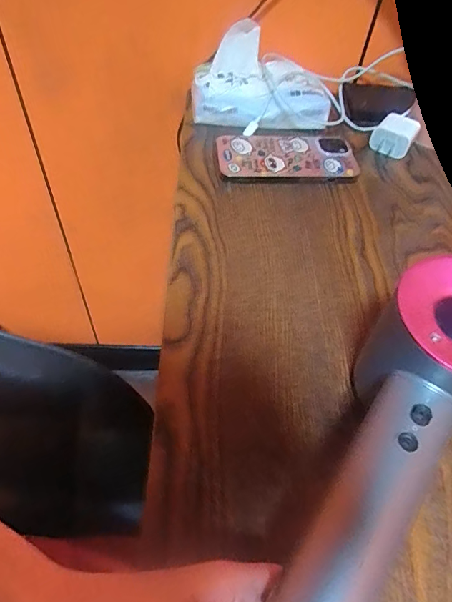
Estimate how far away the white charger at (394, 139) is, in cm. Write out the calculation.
Edges: (404, 115), (385, 156)
Real span parallel to the image plane ≈ 5.0 cm
Span in the image = √((404 - 385)² + (156 - 115)²) = 45 px
Focal length ≈ 420 px
Depth = focal length × real span / span in the image = 420 × 5.0 / 45 = 46.7 cm
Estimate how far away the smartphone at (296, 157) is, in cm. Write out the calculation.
Edges: (216, 157), (355, 157)
Real span parallel to the image plane ≈ 14.5 cm
Span in the image = 355 - 216 = 139 px
Depth = focal length × real span / span in the image = 420 × 14.5 / 139 = 43.8 cm
